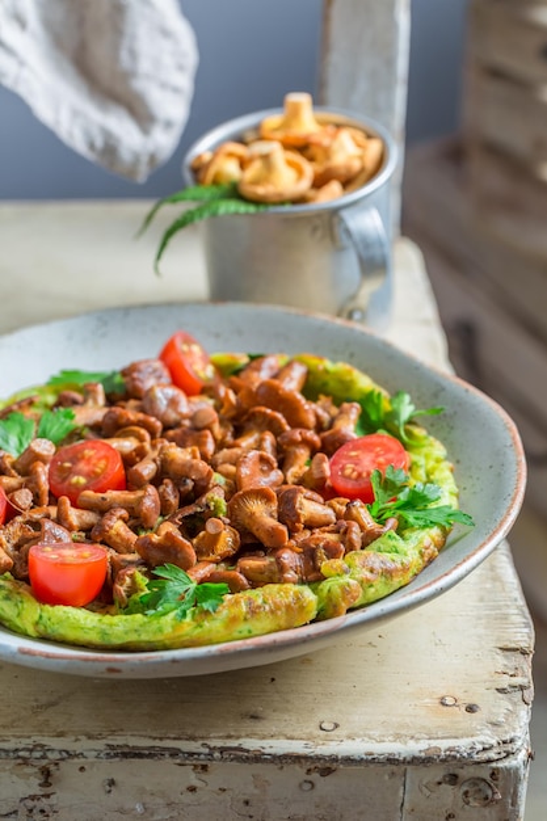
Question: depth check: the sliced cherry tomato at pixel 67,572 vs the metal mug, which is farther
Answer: metal mug

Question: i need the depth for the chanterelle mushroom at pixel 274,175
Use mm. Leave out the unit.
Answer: 807

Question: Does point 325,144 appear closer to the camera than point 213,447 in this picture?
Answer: no

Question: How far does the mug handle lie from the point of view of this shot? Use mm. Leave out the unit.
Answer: 811

